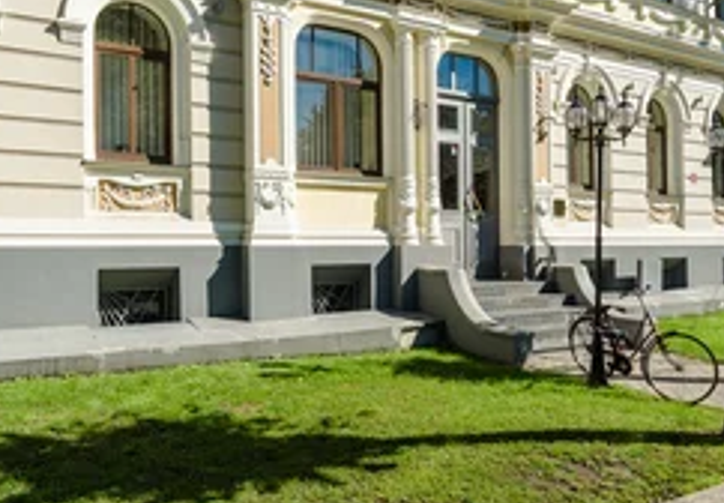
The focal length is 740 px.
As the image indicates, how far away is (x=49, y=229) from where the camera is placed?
929 cm

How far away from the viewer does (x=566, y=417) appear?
7726 millimetres

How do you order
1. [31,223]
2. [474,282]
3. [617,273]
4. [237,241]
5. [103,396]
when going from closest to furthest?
[103,396] → [31,223] → [237,241] → [474,282] → [617,273]

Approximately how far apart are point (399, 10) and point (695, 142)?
9.41 meters

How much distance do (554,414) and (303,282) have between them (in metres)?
4.61

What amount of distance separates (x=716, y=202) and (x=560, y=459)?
14.4 meters

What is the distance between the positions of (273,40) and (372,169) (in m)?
2.93

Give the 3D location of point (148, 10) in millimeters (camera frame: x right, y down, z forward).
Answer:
(-3117, -3502, 10184)

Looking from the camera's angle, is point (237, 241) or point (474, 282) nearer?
point (237, 241)

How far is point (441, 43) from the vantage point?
13056 millimetres

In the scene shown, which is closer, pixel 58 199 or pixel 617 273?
pixel 58 199

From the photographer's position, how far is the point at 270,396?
7897 millimetres

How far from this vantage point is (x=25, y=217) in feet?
30.0

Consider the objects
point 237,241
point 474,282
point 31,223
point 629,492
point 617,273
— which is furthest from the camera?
point 617,273

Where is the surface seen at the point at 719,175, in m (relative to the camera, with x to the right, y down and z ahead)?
(8.79, -2.01, 19.12)

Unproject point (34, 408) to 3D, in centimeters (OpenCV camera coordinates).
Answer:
(-315, 147, 696)

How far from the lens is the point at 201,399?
763cm

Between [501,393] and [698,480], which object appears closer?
[698,480]

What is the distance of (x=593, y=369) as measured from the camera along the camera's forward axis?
9270 millimetres

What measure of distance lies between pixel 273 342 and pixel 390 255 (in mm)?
3253

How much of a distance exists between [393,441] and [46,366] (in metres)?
4.15

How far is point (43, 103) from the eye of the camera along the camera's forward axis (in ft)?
30.3

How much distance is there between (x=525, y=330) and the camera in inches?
423
